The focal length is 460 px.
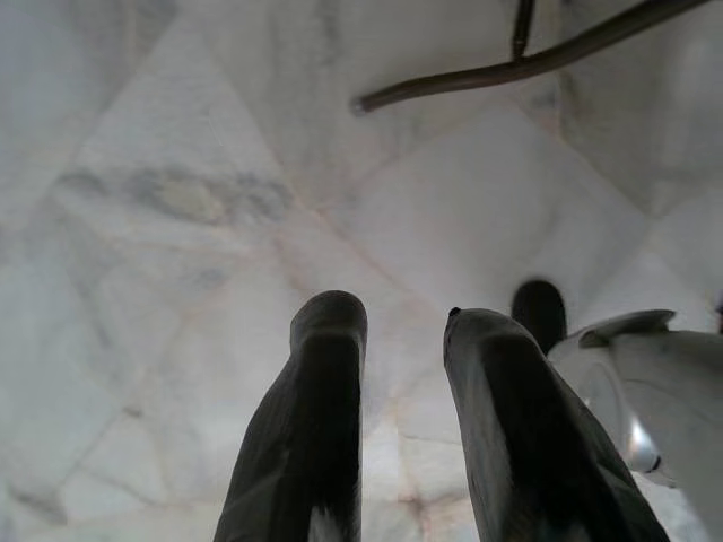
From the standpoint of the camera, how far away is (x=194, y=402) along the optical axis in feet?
2.37

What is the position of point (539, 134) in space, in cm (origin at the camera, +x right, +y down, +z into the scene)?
(23.6, -18.5, 62.6)

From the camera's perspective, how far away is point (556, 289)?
2.087 feet

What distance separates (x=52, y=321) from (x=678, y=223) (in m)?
0.96

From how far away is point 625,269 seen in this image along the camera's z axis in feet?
2.04

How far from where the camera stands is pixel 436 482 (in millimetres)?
673

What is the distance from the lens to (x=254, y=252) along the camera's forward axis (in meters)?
0.69

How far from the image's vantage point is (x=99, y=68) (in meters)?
0.78

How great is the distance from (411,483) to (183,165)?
1.936 feet

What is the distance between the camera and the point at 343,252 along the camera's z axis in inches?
26.55

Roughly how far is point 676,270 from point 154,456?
0.83m

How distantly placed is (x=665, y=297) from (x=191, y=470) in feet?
2.46

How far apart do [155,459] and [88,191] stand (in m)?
0.45

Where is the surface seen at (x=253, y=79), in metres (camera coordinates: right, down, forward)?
(-0.166, -0.282, 0.677)

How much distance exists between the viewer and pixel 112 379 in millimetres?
744

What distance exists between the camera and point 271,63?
0.67m

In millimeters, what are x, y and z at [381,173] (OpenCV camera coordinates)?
(22, -139, 661)

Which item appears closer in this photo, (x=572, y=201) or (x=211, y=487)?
(x=572, y=201)

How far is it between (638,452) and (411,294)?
40.8cm
